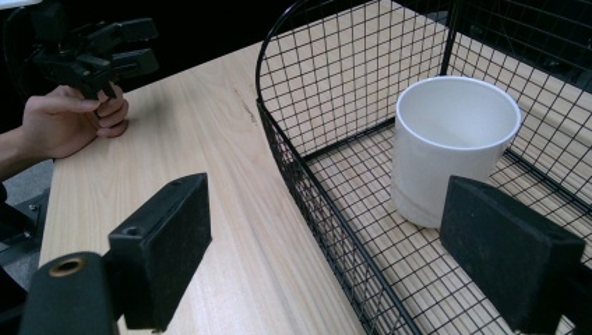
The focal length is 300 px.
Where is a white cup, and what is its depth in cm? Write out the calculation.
Location: (457, 122)
Edges: (398, 210), (479, 80)
Size in pixels = √((479 − 398)² + (210 − 80)²) = 153 px
Real size ≈ 11.4 cm
Depth = focal length × real size ÷ size in pixels = 300 × 11.4 ÷ 153 = 22.4 cm
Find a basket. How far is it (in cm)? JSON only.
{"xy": [331, 165], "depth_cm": 32.3}
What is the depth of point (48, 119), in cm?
35.2
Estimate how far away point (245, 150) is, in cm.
36.3
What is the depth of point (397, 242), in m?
0.26
